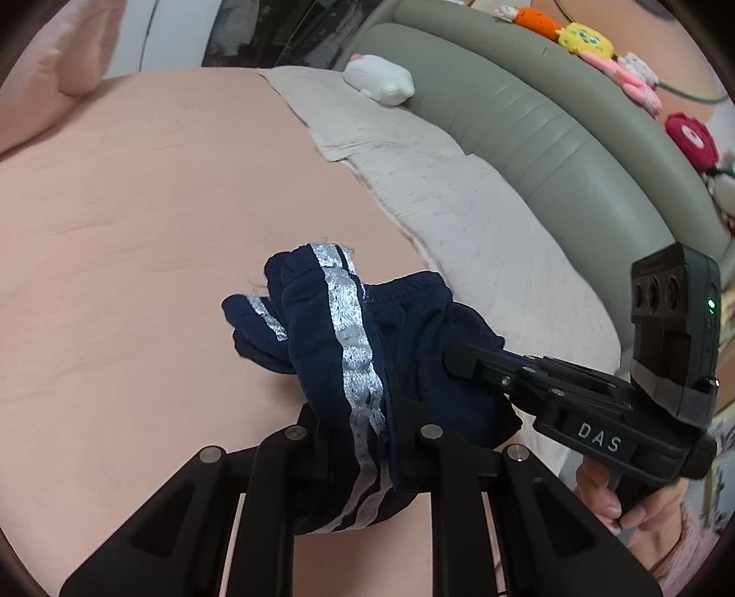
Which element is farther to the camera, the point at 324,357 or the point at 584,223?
the point at 584,223

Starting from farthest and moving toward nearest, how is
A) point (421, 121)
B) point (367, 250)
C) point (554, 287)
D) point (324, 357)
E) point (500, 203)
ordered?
point (421, 121)
point (500, 203)
point (554, 287)
point (367, 250)
point (324, 357)

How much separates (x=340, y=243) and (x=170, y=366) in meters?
0.235

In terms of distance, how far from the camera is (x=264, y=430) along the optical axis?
188mm

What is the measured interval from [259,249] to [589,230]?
27.35 inches

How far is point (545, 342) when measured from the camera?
36.0cm

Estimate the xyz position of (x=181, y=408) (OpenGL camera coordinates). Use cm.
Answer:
(-13.4, -7.6, -16.7)

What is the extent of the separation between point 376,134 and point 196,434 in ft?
2.018

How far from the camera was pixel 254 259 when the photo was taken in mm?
271

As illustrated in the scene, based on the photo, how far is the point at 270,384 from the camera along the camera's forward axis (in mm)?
211

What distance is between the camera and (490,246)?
441 mm

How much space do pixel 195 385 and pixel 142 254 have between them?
0.145m

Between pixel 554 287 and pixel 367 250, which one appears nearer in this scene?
pixel 367 250

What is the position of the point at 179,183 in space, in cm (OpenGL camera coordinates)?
(-23.4, 15.4, -27.9)

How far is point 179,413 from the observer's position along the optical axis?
164 mm

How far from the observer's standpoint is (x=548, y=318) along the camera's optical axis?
0.386 meters

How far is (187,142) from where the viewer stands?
1.082 ft

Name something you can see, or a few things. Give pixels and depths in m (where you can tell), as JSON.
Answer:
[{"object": "navy shorts", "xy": [404, 331]}, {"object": "grey headboard", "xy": [528, 123], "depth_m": 0.577}, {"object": "pale blanket", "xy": [459, 202], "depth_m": 0.484}, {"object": "pink bed sheet", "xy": [137, 220], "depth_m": 0.226}]
